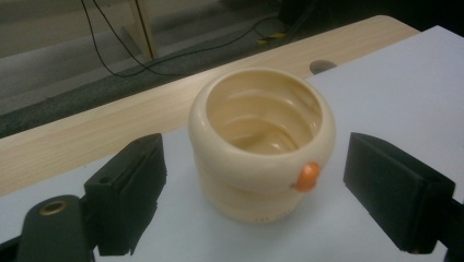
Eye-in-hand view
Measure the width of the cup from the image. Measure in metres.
0.089 metres
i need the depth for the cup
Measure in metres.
0.210 metres
